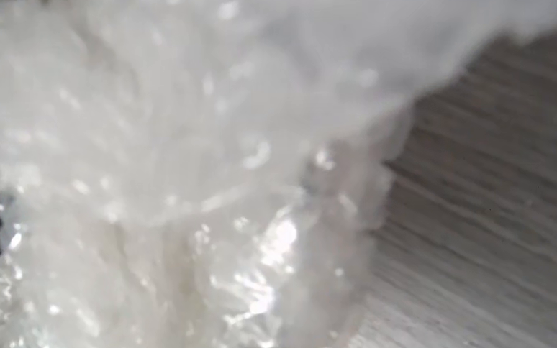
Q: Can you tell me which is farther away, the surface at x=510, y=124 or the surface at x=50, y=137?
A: The surface at x=510, y=124.
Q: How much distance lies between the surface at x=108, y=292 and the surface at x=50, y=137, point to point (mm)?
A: 28 millimetres.
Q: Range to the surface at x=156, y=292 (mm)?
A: 82 millimetres.
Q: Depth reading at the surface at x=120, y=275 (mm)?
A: 80 millimetres.
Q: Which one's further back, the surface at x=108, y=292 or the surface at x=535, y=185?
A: The surface at x=535, y=185.
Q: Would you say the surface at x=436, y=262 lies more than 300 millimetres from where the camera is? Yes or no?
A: No.
